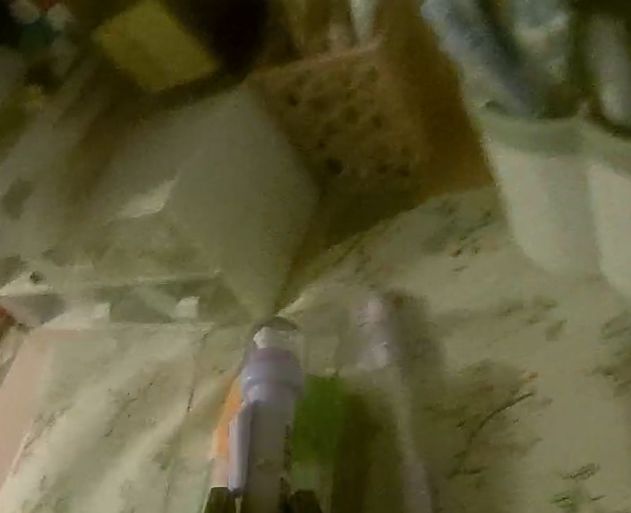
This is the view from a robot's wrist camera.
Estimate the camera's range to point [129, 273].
0.306 m.
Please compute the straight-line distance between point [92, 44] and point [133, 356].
0.182 m.
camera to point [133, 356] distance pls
0.337 m.
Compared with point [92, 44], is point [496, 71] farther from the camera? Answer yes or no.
No.
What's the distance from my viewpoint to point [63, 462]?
0.309 m.
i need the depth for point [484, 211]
0.289 m.
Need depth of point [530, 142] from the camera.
0.201 m.
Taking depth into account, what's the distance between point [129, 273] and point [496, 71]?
0.211 m.
